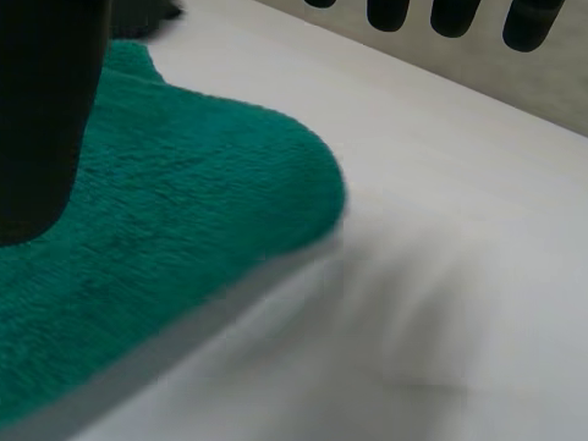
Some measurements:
(1) The point at <306, 433> further away than the point at <355, 58>? Write 1 for yes and 0 for no.
Solution: 0
(2) The point at <520, 378> or the point at <303, 102>: which one is farther away from the camera?
Solution: point at <303, 102>
(3) Which one is farther, camera-wise: the point at <463, 93> or the point at <443, 196>?
Solution: point at <463, 93>
(4) Not the pixel distance, the real one: how far is the point at <303, 102> from the point at <443, 196> (centimeters)? A rough figure will do.
Solution: 17
(5) What distance separates the point at <520, 378> from the point at <463, 93> (centimeters)? A rough figure will do.
Solution: 47
(6) how far is it the point at <355, 58> to the point at <290, 49>
(in centimeters) A rough figure will do.
Solution: 9
(7) Depth to the point at <290, 49>, please. (in centimeters) A rough figure will do.
Solution: 60
